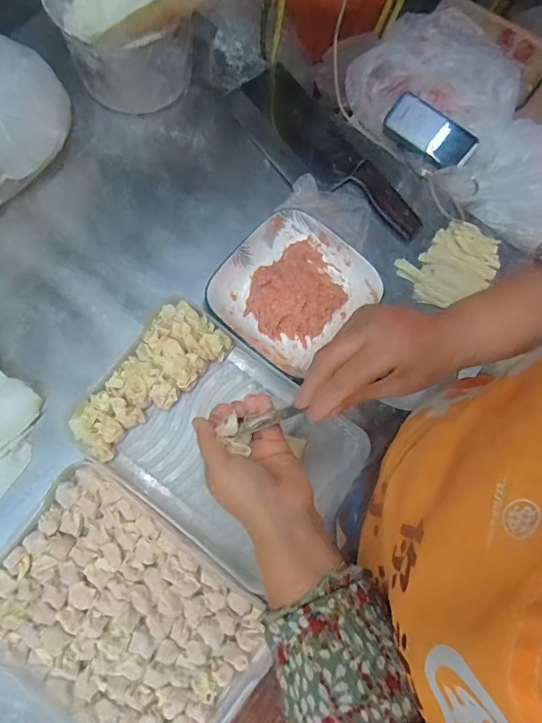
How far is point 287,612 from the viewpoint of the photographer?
0.966 feet

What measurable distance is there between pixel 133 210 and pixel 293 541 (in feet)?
1.52

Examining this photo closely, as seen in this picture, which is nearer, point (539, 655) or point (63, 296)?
point (539, 655)

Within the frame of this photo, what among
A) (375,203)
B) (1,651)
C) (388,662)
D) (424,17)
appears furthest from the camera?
(424,17)

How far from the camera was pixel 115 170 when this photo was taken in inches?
22.91

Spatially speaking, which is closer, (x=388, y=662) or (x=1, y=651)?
(x=388, y=662)

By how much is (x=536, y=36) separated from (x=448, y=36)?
176 mm

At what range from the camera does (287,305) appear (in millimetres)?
529

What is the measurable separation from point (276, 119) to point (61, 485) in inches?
21.59

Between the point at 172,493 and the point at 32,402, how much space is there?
0.20m

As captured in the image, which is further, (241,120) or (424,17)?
(424,17)

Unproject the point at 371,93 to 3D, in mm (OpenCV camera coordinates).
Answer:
(147, -399, 667)

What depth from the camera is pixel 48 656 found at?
1.439ft

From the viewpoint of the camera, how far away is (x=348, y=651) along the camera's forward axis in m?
0.28

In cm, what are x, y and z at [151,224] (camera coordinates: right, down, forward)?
(-15.9, -18.0, 56.8)

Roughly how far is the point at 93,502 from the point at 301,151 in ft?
1.72

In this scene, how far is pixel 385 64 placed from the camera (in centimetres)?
64.5

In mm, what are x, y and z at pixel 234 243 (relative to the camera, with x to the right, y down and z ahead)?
(-48, -152, 563)

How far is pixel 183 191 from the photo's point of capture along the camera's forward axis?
1.933 feet

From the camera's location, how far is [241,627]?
0.47 meters

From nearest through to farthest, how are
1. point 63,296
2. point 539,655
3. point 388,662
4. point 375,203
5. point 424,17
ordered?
point 539,655 → point 388,662 → point 63,296 → point 375,203 → point 424,17

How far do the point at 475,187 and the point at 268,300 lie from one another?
0.36 meters

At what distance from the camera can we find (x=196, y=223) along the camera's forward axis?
576 millimetres
